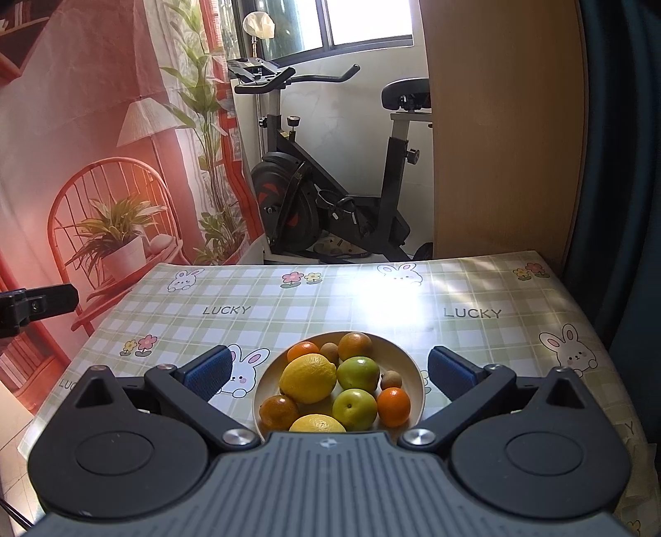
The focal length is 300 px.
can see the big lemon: Yes
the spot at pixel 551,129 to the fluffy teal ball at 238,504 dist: Not found
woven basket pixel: Can't see any woven basket
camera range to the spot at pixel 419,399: 30.1 centimeters
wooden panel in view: Yes
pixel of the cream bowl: 407,364
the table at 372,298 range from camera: 49.4 centimeters
